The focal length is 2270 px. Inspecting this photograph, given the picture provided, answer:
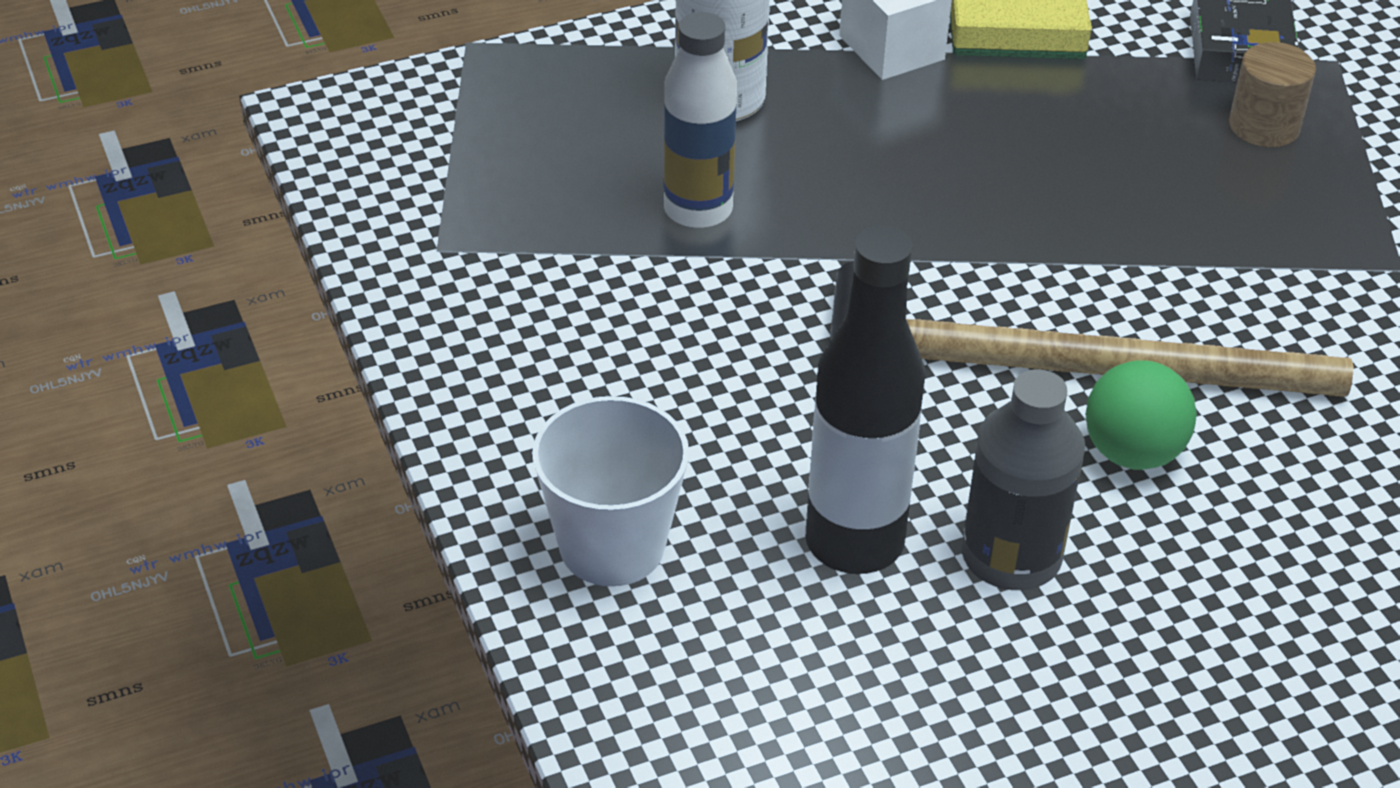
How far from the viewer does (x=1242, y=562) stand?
1.347 meters

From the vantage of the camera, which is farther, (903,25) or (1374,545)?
(903,25)

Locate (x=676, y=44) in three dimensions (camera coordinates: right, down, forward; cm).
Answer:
(-1.7, -24.8, 161.0)

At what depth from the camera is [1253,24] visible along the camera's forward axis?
1.683 meters

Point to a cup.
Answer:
(611, 471)

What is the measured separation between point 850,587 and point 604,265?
1.046 ft

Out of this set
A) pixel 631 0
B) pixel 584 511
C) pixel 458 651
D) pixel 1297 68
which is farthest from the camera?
pixel 631 0

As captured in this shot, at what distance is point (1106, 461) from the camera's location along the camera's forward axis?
1404 millimetres

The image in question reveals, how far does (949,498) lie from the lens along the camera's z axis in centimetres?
137.9

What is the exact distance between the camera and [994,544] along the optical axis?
1307 millimetres

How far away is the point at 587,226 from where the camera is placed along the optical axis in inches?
61.06

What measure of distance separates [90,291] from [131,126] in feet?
0.960

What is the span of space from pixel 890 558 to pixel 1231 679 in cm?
20.6

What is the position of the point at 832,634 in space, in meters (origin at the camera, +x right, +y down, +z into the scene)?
(0.076, 0.138, 1.303)

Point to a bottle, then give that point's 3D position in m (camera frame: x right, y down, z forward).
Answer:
(1023, 486), at (0.180, 0.052, 1.266)

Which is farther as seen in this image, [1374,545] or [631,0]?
[631,0]

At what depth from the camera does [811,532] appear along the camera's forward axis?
133.6cm

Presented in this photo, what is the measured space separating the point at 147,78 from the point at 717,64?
1486 mm

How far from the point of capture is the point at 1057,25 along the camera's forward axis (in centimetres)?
167.6
